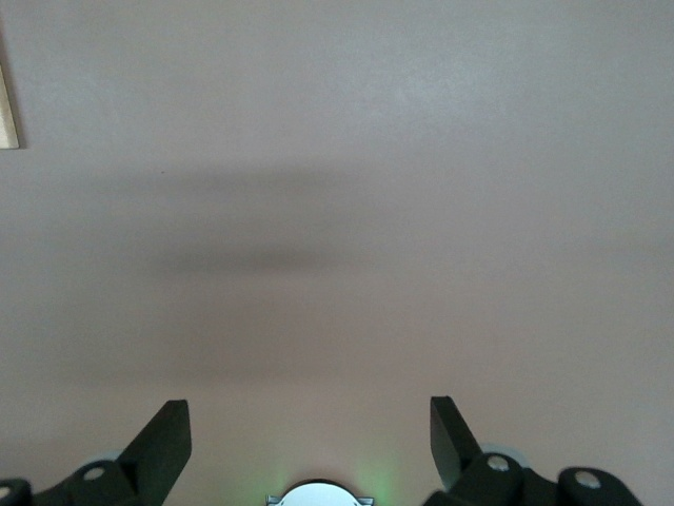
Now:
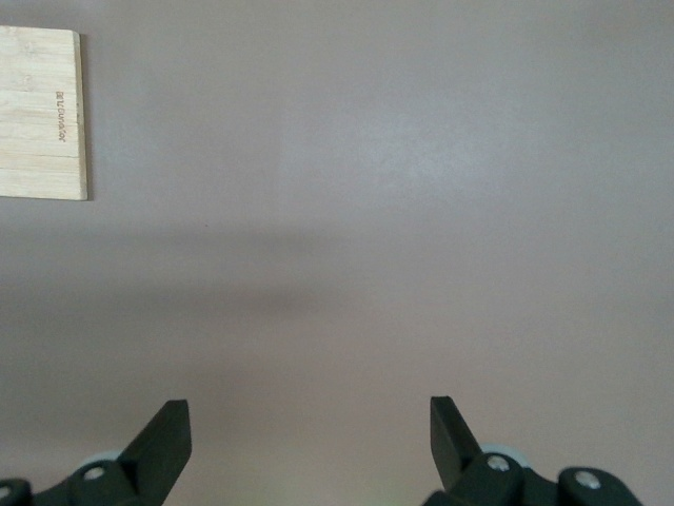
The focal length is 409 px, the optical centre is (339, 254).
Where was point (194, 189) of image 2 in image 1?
[143, 128]
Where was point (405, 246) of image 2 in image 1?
[395, 185]
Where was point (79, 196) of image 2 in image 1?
[7, 144]
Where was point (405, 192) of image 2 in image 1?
[393, 120]
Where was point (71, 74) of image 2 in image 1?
out of view
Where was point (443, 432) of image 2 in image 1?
on the gripper
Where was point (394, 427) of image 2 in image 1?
[389, 383]
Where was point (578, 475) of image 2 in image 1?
on the gripper
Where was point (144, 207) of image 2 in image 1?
[88, 153]
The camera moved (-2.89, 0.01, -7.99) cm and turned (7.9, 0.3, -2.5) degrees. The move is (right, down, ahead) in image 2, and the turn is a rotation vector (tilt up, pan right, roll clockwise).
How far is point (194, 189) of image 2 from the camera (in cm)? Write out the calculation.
Same point in image 1: (143, 128)
Lens distortion: small
Corrected for the turn = (143, 128) rotated by (-7.9, -0.3, 2.5) degrees = (151, 179)
Disparity in x = 151 − 194 = -43 px
Pixels from centre = 151 − 339 = -188 px
Depth = (focal length × move right − pixels from centre × move ahead) / disparity = (409 × (-2.89) − (-188) × (-7.99)) / (-43) = (-1182.01 − 1502.12) / (-43) = -2684.13 / (-43) = 62.4 cm
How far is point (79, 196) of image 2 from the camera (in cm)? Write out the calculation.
Same point in image 1: (7, 144)
Lens distortion: small
Corrected for the turn = (7, 144) rotated by (-7.9, -0.3, 2.5) degrees = (17, 188)
Disparity in x = 17 − 79 = -62 px
Pixels from centre = 17 − 339 = -322 px
Depth = (focal length × move right − pixels from centre × move ahead) / disparity = (409 × (-2.89) − (-322) × (-7.99)) / (-62) = (-1182.01 − 2572.78) / (-62) = -3754.79 / (-62) = 60.6 cm
